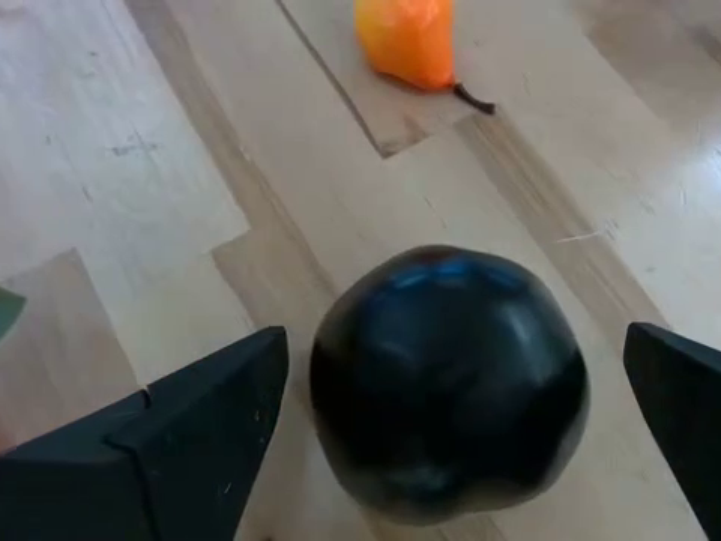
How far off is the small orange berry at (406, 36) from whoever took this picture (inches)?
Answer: About 5.5 inches.
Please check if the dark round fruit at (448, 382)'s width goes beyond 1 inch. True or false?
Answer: True.
